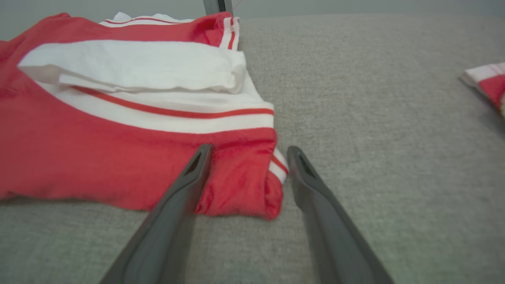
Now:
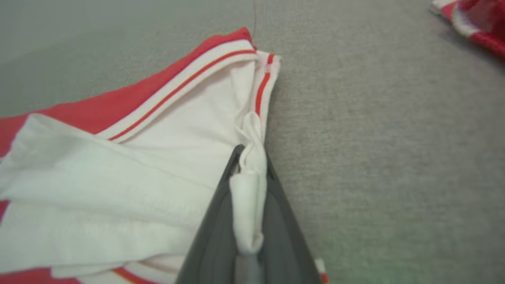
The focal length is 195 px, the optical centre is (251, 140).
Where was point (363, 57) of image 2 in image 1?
[389, 145]
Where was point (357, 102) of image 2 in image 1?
[385, 226]
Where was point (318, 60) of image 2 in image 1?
[331, 139]
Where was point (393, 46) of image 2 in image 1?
[425, 131]
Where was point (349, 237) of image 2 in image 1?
out of view
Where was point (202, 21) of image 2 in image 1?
hidden
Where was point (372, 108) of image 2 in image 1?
[406, 242]
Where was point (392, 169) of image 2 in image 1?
out of view
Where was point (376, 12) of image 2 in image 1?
[398, 74]
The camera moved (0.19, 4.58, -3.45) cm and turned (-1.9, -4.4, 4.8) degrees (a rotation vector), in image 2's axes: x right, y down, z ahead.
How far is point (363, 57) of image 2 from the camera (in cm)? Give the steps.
Match in image 1: (389, 145)
Lens distortion: small
Corrected for the turn = (389, 145) rotated by (1.9, 4.4, -4.8) degrees = (413, 126)
Shift in y = 126 - 57 = 69 px
Pixels from centre = 126 - 140 = -14 px
Depth = (focal length * move down - pixels from centre * move ahead) / shift = (195 * 4.58 - (-14) * (-3.45)) / 69 = (893.1 - 48.3) / 69 = 844.8 / 69 = 12.2 cm
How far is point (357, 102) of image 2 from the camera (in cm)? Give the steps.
Match in image 1: (385, 226)
Lens distortion: small
Corrected for the turn = (385, 226) rotated by (1.9, 4.4, -4.8) degrees = (413, 211)
Shift in y = 211 - 102 = 109 px
Pixels from centre = 211 - 140 = 71 px
Depth = (focal length * move down - pixels from centre * move ahead) / shift = (195 * 4.58 - 71 * (-3.45)) / 109 = (893.1 - (-244.95)) / 109 = 1138.05 / 109 = 10.4 cm
